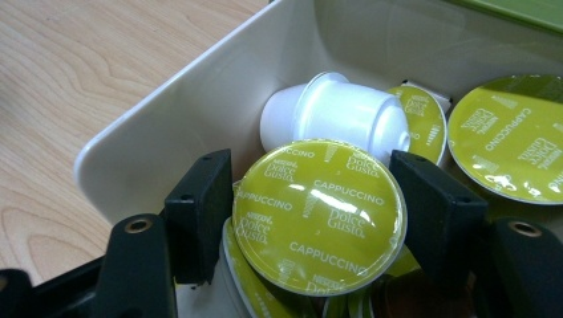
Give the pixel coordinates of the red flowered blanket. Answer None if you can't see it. None
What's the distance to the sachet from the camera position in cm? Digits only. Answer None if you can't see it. None
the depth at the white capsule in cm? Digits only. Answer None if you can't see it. 10.8
